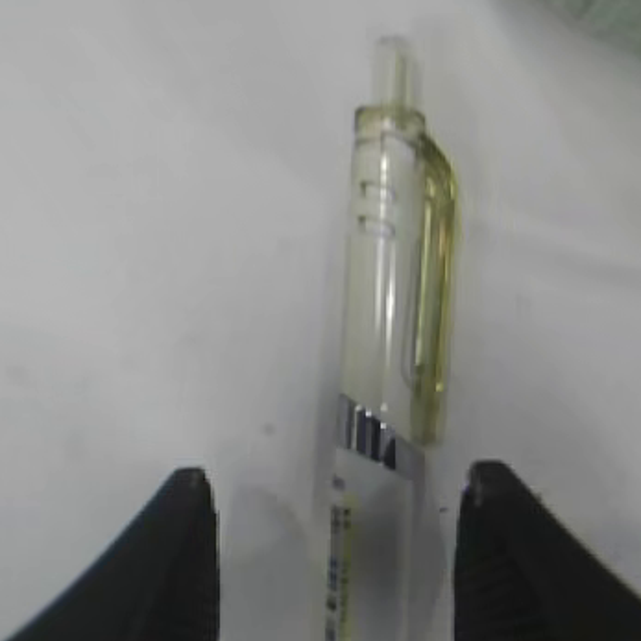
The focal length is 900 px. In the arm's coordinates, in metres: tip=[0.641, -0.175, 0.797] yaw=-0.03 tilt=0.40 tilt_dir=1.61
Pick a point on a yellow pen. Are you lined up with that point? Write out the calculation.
Yellow pen: at (385, 390)
Going straight down, the gripper lands at: (330, 480)
Offset right in the picture ≈ 0.008 m
Offset up in the picture ≈ 0.013 m
Picture right, in the arm's axes = (cos(yaw), sin(yaw)) = (cos(-0.03), sin(-0.03)) = (1.000, -0.030)
Picture up, in the arm's axes = (-sin(yaw), cos(yaw)) = (0.030, 1.000)
Move = offset right × picture right + offset up × picture up = 0.008 × (1.000, -0.030) + 0.013 × (0.030, 1.000) = (0.008, 0.013) m
Target = tip + move = (0.641, -0.175) + (0.008, 0.013) = (0.649, -0.162) m
Length of the move = √(0.008² + 0.013²) = 0.015 m
Lined up (within 0.02 m)? 0.015 < 0.02, so yes
